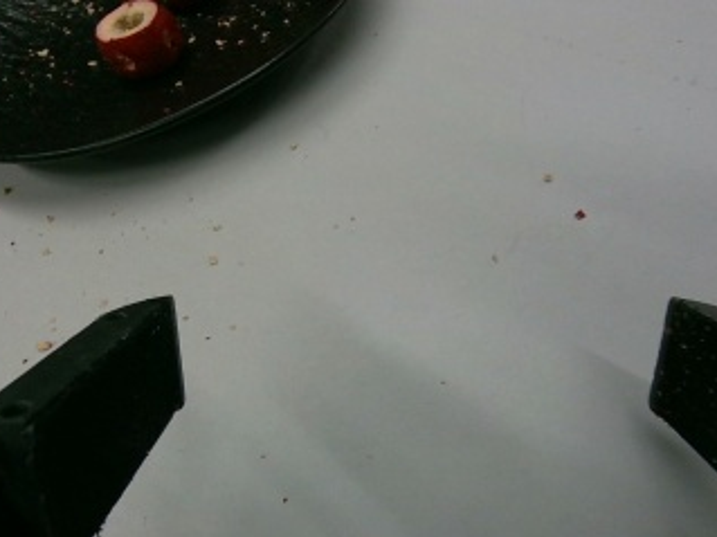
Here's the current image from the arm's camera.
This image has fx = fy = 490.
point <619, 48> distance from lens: 16 cm
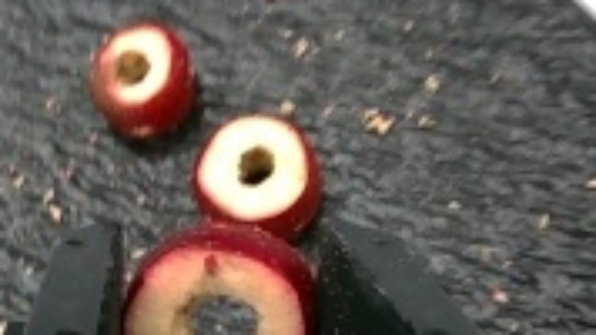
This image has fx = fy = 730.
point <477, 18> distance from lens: 19 cm
